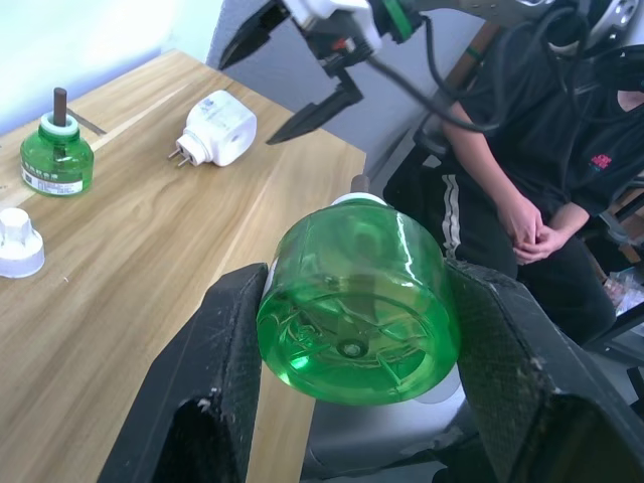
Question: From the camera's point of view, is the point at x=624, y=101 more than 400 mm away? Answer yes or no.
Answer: Yes

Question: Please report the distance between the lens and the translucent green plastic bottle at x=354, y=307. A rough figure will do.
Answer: Its depth is about 81 mm.

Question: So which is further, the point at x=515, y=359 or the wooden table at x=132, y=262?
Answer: Probably the wooden table at x=132, y=262.

